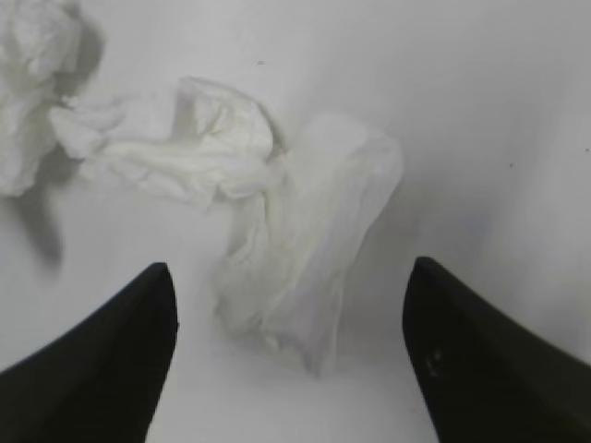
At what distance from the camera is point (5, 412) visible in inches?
2.43

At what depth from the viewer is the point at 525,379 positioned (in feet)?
0.224

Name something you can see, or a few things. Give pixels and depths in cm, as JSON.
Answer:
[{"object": "twisted wad", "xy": [286, 240], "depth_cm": 13.7}]

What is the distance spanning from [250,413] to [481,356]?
103 millimetres

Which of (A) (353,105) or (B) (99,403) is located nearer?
(B) (99,403)

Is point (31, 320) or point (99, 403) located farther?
point (31, 320)

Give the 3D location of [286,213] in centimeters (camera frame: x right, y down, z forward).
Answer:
(-0.3, 0.3, 13.5)

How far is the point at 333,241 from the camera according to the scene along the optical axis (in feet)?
0.443

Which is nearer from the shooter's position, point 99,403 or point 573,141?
point 99,403

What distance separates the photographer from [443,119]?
0.399ft

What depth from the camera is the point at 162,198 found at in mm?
136

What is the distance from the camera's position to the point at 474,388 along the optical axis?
8.4cm

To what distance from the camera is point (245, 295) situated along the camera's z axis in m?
0.143

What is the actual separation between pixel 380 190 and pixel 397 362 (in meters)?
0.061

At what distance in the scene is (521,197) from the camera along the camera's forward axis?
0.128 m

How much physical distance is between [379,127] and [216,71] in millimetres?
46

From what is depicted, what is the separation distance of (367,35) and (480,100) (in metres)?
0.034

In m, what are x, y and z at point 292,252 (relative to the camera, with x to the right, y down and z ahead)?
(-0.002, 0.014, 0.137)
